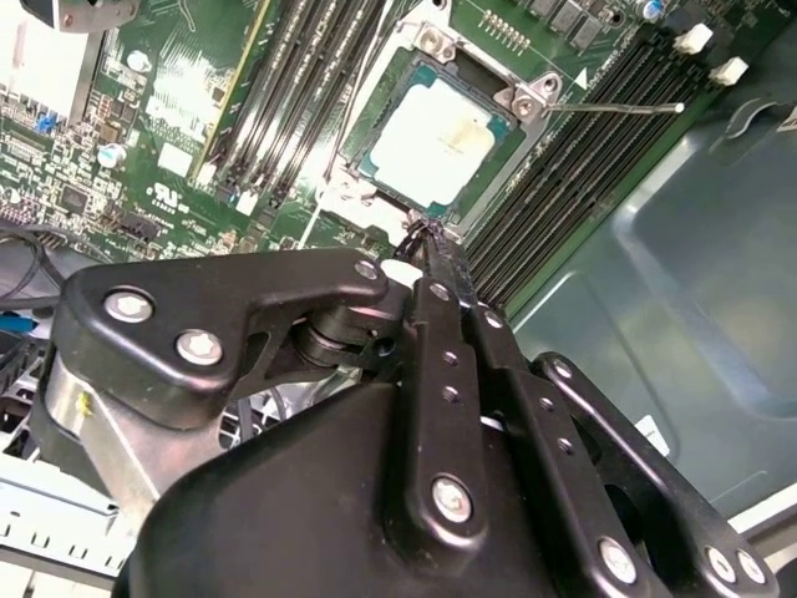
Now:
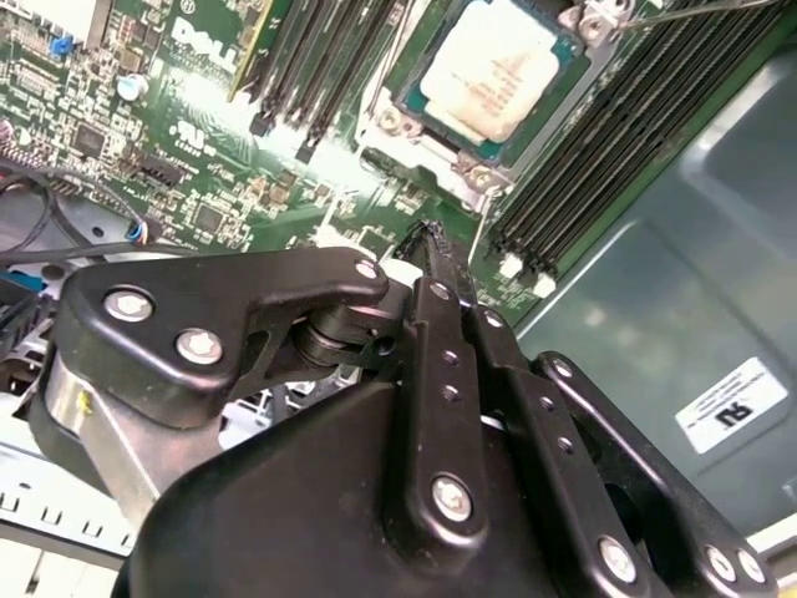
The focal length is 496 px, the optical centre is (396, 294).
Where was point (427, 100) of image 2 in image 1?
[377, 168]
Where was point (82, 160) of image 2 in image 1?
[67, 216]
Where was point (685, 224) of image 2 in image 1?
[611, 282]
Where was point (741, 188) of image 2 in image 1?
[657, 253]
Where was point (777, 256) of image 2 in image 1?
[676, 322]
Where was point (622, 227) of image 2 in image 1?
[562, 277]
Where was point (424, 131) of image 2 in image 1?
[376, 194]
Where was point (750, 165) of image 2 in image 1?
[666, 230]
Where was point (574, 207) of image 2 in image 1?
[518, 259]
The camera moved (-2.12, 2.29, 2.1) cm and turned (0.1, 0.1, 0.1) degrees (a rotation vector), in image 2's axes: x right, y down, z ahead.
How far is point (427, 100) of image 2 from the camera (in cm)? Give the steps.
Same point in image 1: (377, 168)
Lens distortion: small
Corrected for the turn = (377, 168) rotated by (-0.1, -0.1, -0.1) degrees = (376, 169)
Disparity in y = 169 - 100 = 69 px
Pixels from centre = 169 - 294 = -125 px
Depth = (focal length × move down - pixels from centre × move ahead) / disparity = (496 × 2.29 - (-125) × 2.1) / 69 = (1135.84 - (-262.5)) / 69 = 1398.34 / 69 = 20.3 cm
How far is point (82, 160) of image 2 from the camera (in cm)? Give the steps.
Same point in image 1: (67, 216)
Lens distortion: small
Corrected for the turn = (67, 216) rotated by (-0.1, -0.1, -0.1) degrees = (66, 217)
Disparity in y = 217 - 160 = 57 px
Pixels from centre = 217 - 294 = -77 px
Depth = (focal length × move down - pixels from centre × move ahead) / disparity = (496 × 2.29 - (-77) × 2.1) / 57 = (1135.84 - (-161.7)) / 57 = 1297.54 / 57 = 22.8 cm
